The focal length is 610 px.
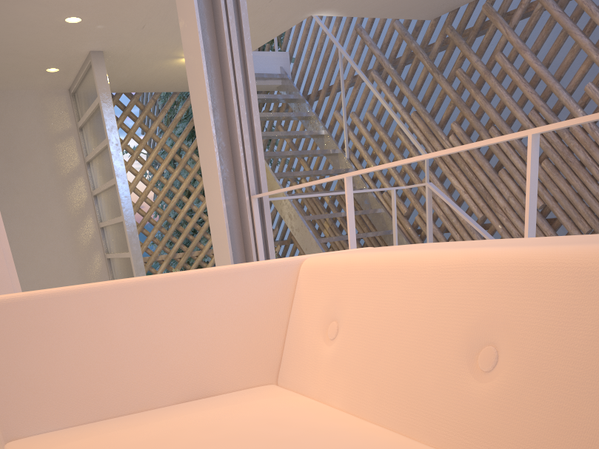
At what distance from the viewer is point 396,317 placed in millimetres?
582

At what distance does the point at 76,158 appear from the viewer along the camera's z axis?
3.74m

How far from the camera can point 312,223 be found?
4.14 metres

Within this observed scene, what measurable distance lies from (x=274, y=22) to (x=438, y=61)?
3042 mm

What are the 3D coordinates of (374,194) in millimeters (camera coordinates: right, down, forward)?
(397, -143, 3565)

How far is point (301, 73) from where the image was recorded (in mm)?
4194

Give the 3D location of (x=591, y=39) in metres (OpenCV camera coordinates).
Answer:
(1.80, -1.04, 4.49)

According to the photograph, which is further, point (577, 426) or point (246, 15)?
point (246, 15)

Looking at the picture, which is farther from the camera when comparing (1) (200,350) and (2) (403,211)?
(2) (403,211)

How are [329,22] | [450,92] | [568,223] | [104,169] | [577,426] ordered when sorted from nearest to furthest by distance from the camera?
[577,426], [568,223], [450,92], [104,169], [329,22]

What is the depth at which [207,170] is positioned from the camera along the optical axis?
2.13m

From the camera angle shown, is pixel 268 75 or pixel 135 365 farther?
pixel 268 75

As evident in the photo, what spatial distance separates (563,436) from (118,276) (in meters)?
3.40

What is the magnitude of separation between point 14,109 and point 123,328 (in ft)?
10.7

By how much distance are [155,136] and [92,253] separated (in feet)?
2.69

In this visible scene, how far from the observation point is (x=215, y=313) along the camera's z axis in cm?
74

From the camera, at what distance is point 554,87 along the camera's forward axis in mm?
2685

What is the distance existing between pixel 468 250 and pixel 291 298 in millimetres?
299

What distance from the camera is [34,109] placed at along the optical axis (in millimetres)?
3671

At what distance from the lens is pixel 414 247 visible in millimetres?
661

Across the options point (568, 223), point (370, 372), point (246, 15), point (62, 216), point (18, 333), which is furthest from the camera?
point (62, 216)

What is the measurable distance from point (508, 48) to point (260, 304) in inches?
188

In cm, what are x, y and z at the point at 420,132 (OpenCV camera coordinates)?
(58, -40, 330)
